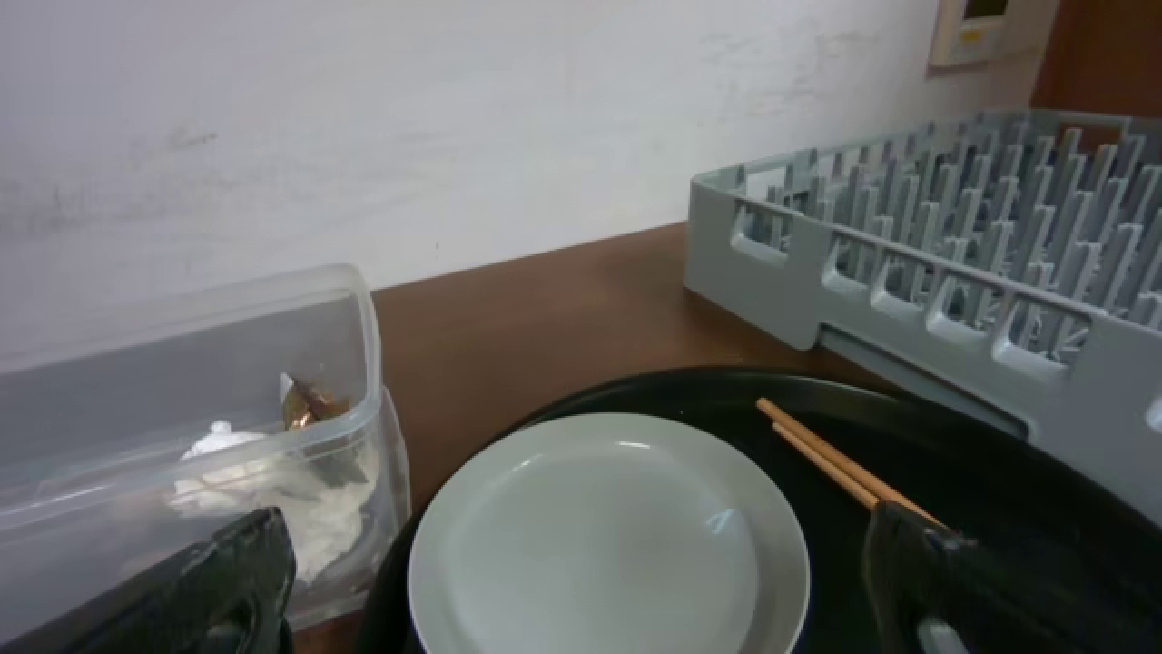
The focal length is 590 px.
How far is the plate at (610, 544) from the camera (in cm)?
28.7
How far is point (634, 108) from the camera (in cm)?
64.1
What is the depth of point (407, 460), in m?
0.367
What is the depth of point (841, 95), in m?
0.750
